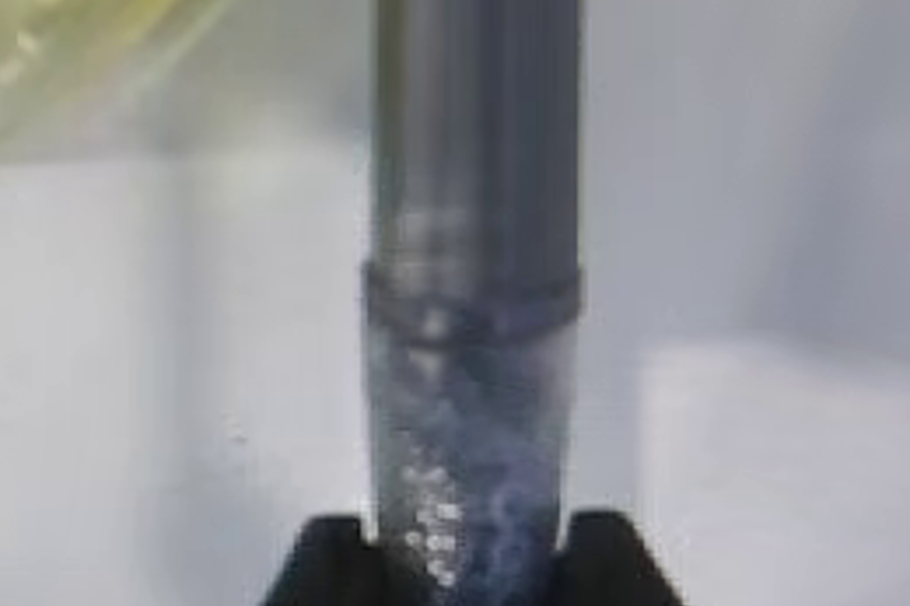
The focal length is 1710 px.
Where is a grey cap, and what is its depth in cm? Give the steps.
Position in the image: (481, 26)
Edges: (379, 49), (579, 54)
Span in pixels = sqrt((579 - 379)**2 + (54 - 49)**2) = 200 px
True span ~ 1.2 cm
Distance = focal length * true span / span in pixels = 1710 * 1.2 / 200 = 10.3 cm
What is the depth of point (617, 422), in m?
0.17
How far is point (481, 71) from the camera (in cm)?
10.2
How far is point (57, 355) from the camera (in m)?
0.18
